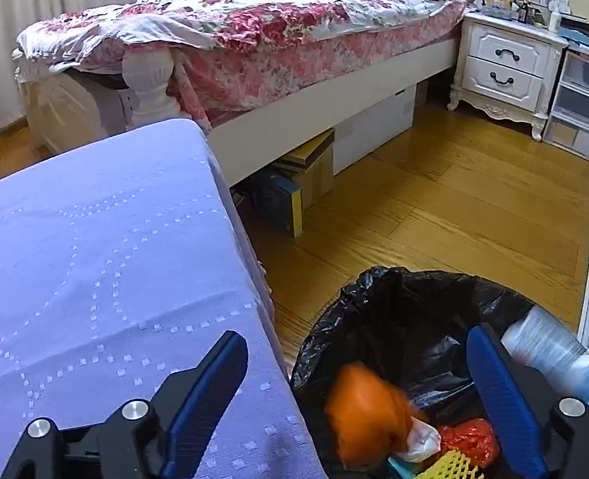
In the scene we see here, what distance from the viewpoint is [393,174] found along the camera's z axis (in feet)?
4.303

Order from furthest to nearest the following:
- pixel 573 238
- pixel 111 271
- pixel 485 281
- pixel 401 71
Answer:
1. pixel 401 71
2. pixel 573 238
3. pixel 485 281
4. pixel 111 271

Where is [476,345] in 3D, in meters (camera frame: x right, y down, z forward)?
(0.055, 0.033, 0.101)

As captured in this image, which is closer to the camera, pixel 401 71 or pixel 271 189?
pixel 271 189

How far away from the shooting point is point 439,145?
1.479 metres

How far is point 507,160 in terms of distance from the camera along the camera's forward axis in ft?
4.548

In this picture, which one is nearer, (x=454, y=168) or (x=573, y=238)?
(x=573, y=238)

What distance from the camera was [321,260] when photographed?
3.334ft

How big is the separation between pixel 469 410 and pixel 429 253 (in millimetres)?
746

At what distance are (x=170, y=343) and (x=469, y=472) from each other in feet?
0.872

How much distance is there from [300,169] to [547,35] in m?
1.376

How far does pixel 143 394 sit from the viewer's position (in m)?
0.143

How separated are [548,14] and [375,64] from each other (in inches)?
51.91

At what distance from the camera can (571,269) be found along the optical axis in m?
0.909

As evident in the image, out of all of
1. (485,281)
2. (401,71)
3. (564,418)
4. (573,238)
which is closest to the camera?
(564,418)

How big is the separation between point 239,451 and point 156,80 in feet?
1.970

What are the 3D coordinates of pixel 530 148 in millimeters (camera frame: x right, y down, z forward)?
(1107, -441, 1469)

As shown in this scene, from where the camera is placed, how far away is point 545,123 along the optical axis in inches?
57.49

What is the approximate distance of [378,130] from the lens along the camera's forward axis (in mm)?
1384

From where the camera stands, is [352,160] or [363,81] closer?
[363,81]

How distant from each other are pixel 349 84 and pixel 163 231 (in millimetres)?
989

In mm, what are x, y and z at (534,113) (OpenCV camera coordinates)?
(1154, -630, 1464)

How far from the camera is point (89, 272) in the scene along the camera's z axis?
200 mm
